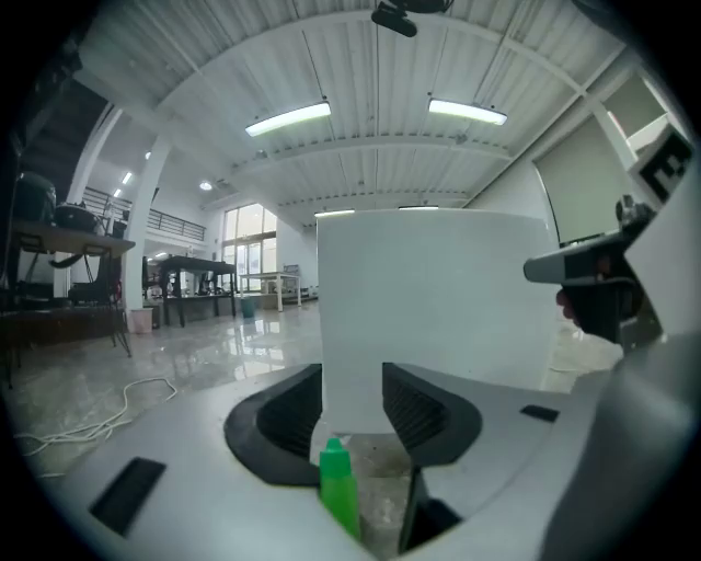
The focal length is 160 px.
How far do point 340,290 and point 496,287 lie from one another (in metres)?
0.38

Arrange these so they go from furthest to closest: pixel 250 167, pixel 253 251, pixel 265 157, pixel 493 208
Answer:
pixel 253 251
pixel 493 208
pixel 250 167
pixel 265 157

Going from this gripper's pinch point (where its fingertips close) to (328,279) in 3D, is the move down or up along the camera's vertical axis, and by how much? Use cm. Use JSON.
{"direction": "up", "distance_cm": 5.3}

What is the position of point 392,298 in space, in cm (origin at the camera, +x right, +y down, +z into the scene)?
(8.7, 4.2, 35.8)

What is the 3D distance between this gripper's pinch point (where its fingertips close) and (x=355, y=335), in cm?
26.8

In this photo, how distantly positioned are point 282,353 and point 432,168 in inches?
172.82

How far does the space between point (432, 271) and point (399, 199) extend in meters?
4.80

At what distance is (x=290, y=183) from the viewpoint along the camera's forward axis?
11.857 feet

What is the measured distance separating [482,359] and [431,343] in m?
0.16

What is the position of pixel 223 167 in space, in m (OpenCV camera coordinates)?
(-2.593, -2.266, 2.419)

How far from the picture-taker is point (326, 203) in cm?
462.2

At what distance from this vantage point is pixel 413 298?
1.156 ft

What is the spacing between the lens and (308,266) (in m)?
5.67

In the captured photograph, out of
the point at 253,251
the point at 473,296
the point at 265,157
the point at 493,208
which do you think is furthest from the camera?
the point at 253,251

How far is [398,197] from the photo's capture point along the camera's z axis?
171.88 inches

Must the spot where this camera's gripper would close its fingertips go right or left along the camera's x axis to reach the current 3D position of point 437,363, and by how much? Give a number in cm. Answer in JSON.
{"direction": "right", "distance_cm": 19.1}

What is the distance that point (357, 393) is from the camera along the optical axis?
0.37 meters

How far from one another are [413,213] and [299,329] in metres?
1.67

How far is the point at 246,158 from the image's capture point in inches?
98.24

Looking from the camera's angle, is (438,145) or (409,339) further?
(438,145)

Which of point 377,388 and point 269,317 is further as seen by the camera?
point 269,317

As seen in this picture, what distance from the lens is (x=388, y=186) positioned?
13.264 feet

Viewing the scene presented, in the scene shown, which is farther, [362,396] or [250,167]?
[250,167]

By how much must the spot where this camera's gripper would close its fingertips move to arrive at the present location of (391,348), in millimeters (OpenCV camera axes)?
(79, 105, 246)

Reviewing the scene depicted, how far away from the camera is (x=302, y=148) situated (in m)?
2.49

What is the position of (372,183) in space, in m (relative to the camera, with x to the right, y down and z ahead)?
(0.503, -2.480, 3.877)

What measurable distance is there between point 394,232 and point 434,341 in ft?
0.87
